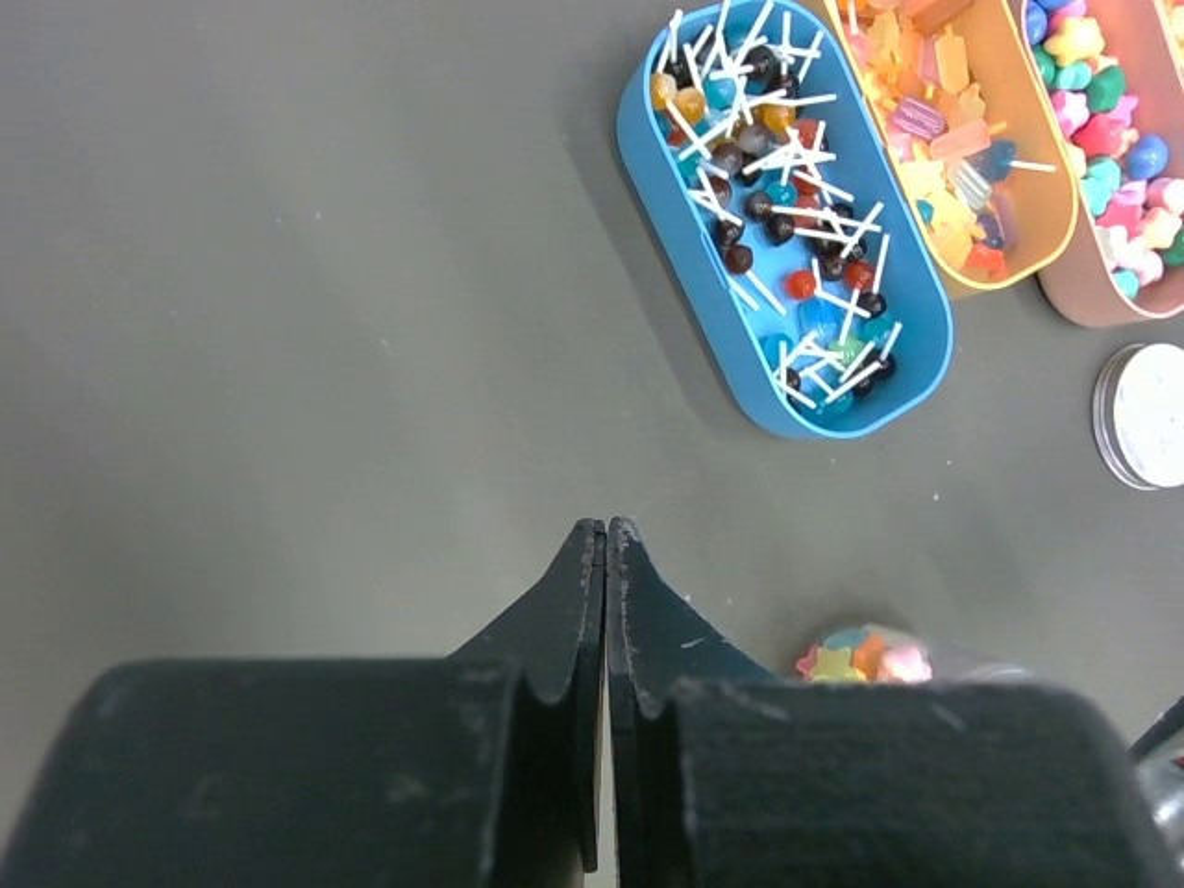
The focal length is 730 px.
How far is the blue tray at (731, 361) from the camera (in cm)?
32.9
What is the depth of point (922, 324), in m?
0.338
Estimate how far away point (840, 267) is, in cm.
34.1
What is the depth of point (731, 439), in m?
0.338
